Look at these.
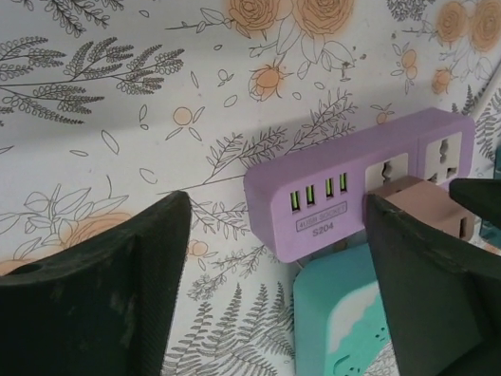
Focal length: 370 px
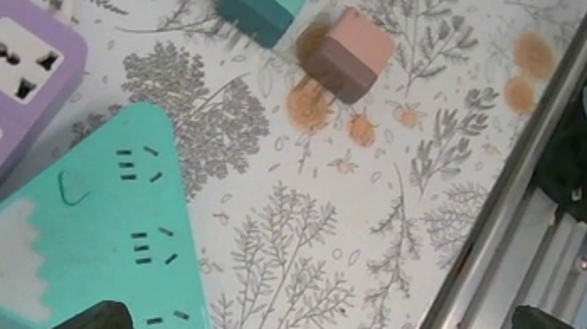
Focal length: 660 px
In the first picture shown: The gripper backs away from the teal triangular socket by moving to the left.
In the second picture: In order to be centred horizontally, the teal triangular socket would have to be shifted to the right.
